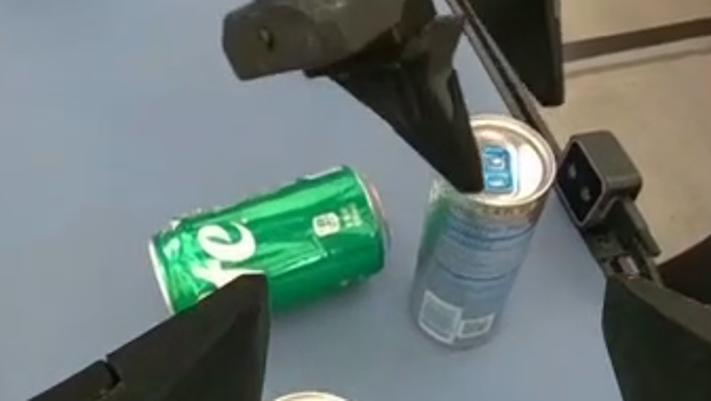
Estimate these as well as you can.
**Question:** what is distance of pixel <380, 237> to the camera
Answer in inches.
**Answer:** 14.8 inches

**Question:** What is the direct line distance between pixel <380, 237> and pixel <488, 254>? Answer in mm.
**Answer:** 78 millimetres

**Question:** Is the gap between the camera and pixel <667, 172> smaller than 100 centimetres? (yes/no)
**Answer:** no

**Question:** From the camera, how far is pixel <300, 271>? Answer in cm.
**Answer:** 36.3 centimetres

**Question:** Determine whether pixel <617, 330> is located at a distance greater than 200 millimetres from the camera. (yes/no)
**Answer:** no

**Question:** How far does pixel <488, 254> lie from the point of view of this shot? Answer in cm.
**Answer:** 31.5 centimetres

